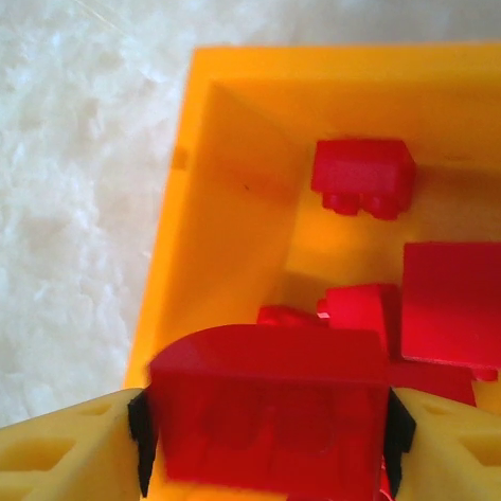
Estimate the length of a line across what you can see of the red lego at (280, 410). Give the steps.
True span ≈ 4.6 cm
Edge pixels: (152, 403), (385, 416)
Span in the image = √((385 − 152)² + (416 − 403)²) = 233 px
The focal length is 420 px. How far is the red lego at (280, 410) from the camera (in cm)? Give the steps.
Distance from the camera = focal length × true span ÷ span in the image = 420 × 4.6 ÷ 233 = 8.3 cm
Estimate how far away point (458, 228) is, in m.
0.16
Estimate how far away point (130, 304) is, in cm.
24.0
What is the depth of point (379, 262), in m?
0.17
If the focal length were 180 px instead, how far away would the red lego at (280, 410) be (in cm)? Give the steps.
Distance from the camera = focal length × true span ÷ span in the image = 180 × 4.6 ÷ 233 = 3.6 cm
